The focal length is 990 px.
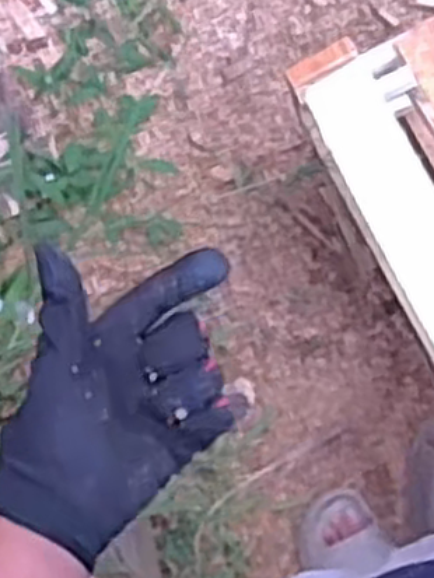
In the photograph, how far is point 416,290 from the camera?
1.158m

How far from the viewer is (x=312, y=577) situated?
2.529 ft

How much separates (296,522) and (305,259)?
0.370 m

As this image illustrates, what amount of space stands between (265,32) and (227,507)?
0.722 meters

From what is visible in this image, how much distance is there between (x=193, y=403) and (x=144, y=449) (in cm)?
3.7

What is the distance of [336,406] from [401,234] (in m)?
0.388

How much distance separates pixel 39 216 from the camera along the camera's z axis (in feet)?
4.497

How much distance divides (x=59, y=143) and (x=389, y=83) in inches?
20.32

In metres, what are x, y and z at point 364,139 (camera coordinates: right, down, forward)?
(0.175, -0.177, 1.166)

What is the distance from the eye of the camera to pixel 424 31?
117.3 cm

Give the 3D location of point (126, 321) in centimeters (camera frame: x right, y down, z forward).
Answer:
(-5.2, 1.8, 58.1)

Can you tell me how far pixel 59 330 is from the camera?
537 mm

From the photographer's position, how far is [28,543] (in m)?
0.513

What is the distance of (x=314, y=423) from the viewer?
4.802ft

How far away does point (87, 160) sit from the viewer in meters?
1.427

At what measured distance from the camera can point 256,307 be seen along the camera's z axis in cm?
147.7

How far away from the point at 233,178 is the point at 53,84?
0.993 ft

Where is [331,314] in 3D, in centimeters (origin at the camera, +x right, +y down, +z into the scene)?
(16.8, 3.5, 148.6)
